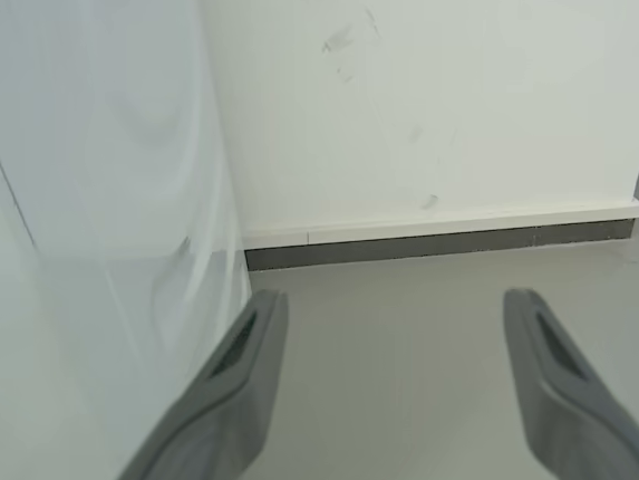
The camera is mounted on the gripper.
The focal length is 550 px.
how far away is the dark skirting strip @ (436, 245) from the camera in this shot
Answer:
approximately 96 cm
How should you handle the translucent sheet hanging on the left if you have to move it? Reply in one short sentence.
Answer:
Pinch it gently by an edge and move it slowly so it doesn't snag or tear.
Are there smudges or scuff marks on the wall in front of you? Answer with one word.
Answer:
Yes
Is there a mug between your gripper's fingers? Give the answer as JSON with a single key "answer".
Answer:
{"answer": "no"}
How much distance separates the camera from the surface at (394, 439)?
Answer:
approximately 65 cm
